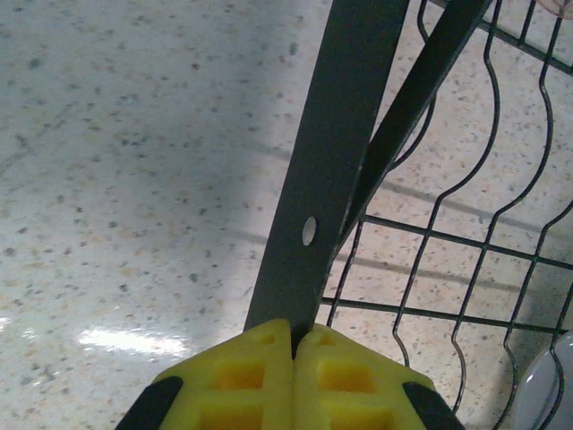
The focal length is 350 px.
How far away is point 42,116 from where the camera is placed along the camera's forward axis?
12.3 cm

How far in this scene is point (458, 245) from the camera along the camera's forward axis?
19.0cm

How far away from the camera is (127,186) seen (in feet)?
0.44

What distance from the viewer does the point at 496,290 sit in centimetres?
20.5

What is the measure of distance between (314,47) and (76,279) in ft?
0.44

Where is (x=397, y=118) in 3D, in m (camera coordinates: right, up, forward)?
(0.025, 0.022, 0.080)

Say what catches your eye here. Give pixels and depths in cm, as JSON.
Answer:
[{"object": "rack", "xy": [327, 161], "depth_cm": 9.1}]

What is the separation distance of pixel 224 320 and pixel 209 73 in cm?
10.5

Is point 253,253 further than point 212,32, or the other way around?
point 253,253

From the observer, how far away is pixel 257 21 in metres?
0.14

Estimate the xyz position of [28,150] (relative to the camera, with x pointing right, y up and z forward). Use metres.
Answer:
(-0.092, 0.023, 0.123)

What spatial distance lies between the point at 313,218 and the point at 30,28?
0.384 ft

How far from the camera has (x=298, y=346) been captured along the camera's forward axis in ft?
0.25

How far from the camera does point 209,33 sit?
5.31 inches

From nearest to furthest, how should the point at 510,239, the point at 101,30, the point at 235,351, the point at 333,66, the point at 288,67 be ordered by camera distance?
the point at 235,351
the point at 333,66
the point at 101,30
the point at 288,67
the point at 510,239

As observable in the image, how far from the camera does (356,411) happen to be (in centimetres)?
5.8

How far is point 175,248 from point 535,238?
20.6 cm

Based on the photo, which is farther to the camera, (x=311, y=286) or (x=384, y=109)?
(x=384, y=109)
